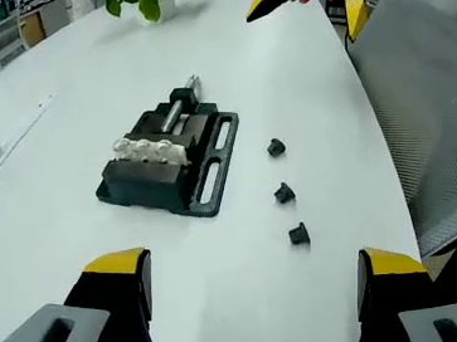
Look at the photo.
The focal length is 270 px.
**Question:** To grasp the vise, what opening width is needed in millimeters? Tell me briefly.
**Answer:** 113 millimeters or so.

